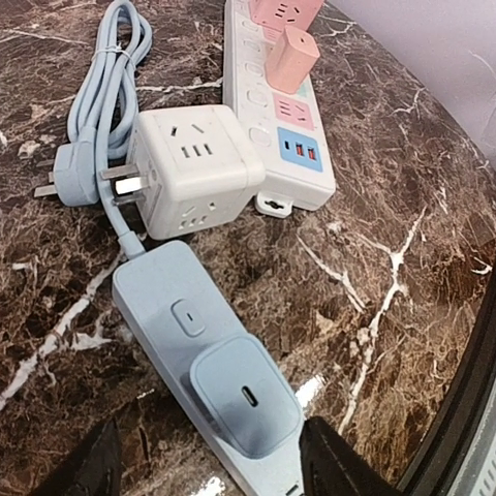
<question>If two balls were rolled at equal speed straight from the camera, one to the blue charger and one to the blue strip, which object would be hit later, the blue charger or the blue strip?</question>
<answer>The blue strip</answer>
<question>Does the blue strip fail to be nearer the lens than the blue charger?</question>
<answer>Yes</answer>
